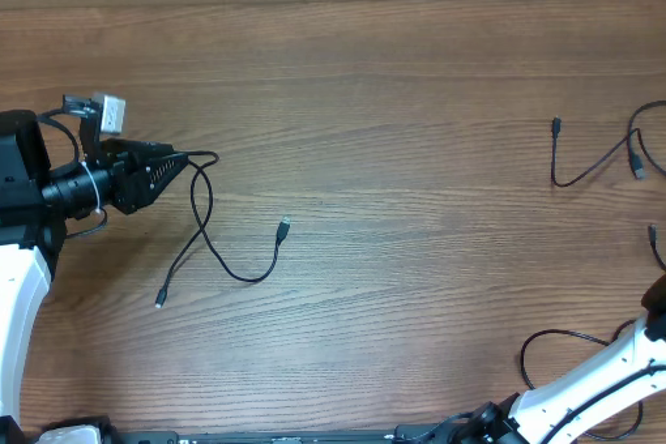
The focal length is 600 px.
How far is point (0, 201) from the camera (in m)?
0.602
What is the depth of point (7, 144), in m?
0.573
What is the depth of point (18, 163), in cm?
58.4
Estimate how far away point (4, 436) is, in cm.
39.8
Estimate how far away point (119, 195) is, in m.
0.657
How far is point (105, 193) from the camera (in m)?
0.665
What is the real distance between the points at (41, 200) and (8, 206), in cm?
3.4
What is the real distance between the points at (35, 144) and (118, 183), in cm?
9.3
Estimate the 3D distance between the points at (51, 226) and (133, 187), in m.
0.120
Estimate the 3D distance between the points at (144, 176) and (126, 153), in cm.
3.5
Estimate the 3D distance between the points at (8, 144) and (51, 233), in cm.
9.5
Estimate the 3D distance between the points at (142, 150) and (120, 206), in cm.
6.8
